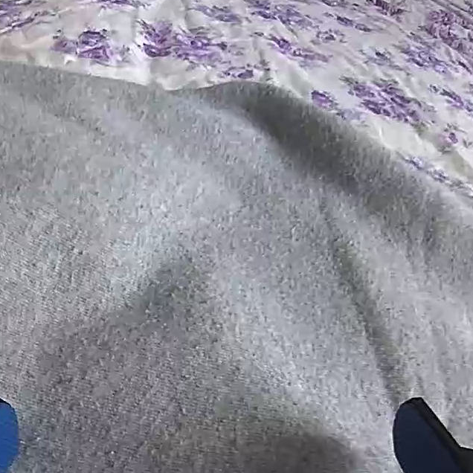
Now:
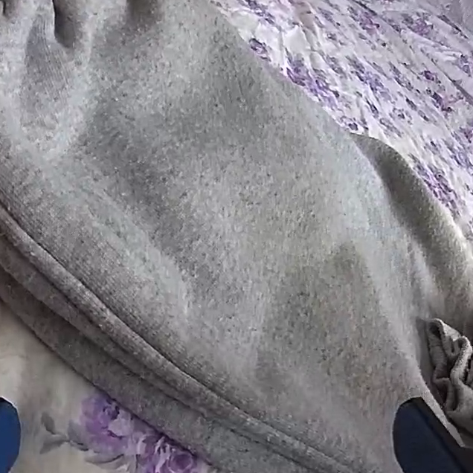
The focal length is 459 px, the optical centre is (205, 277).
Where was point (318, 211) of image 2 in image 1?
[88, 242]
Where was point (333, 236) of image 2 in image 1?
[137, 261]
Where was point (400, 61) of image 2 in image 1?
out of view
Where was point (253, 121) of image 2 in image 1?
out of view
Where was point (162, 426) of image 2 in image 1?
out of view
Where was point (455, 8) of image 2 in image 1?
out of view
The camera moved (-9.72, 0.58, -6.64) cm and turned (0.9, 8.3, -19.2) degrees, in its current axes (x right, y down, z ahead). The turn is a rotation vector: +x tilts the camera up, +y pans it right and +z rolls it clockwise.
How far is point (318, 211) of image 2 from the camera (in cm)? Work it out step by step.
In image 1: (88, 242)
Lens distortion: small
With the camera's turn undone = (88, 242) rotated by (-0.9, -8.3, 19.2) degrees = (34, 198)
Parallax in x = 34 − 318 = -284 px
Pixels from centre = 34 − 205 = -171 px
Depth = (focal length × move right − pixels from centre × move ahead) ÷ parallax = (459 × (-9.72) − (-171) × (-6.64)) ÷ (-284) = (-4461.48 − 1135.44) ÷ (-284) = -5596.92 ÷ (-284) = 19.7 cm
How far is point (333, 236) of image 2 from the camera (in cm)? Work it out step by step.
In image 1: (137, 261)
Lens distortion: small
With the camera's turn undone = (137, 261) rotated by (-0.9, -8.3, 19.2) degrees = (77, 234)
Parallax in x = 77 − 333 = -256 px
Pixels from centre = 77 − 205 = -128 px
Depth = (focal length × move right − pixels from centre × move ahead) ÷ parallax = (459 × (-9.72) − (-128) × (-6.64)) ÷ (-256) = (-4461.48 − 849.92) ÷ (-256) = -5311.4 ÷ (-256) = 20.7 cm
